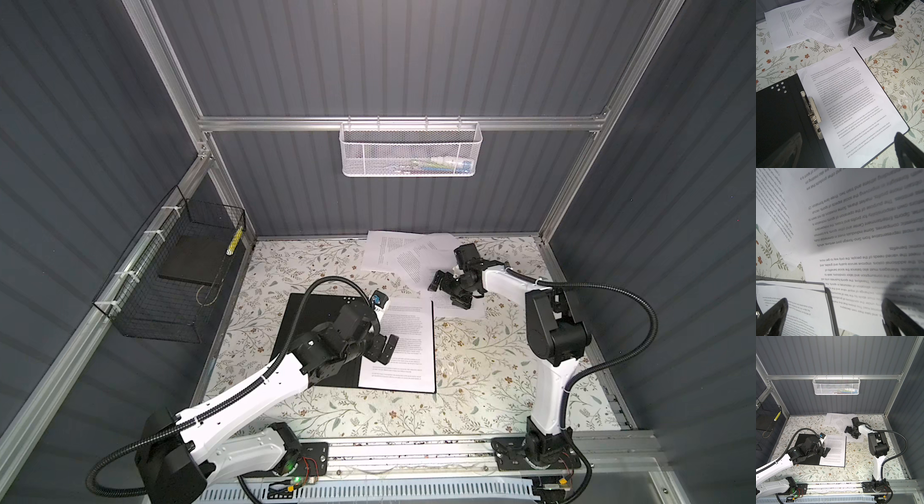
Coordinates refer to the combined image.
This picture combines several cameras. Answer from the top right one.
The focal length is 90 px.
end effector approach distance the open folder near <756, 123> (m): 0.12
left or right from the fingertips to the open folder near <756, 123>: left
